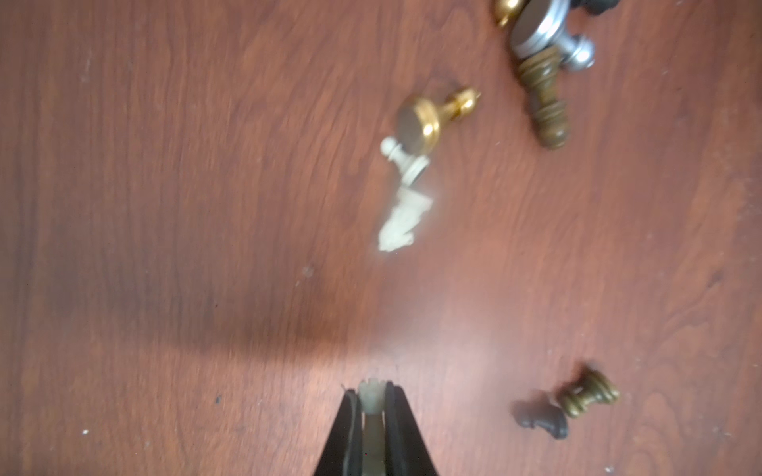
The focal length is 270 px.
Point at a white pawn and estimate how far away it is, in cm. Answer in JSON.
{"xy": [411, 164], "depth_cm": 12.6}
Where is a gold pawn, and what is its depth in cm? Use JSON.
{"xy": [596, 390], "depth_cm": 15.5}
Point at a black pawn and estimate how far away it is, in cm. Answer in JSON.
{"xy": [538, 413], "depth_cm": 15.8}
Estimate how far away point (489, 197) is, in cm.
14.6
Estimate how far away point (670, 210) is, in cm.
15.6
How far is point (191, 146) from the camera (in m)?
0.130
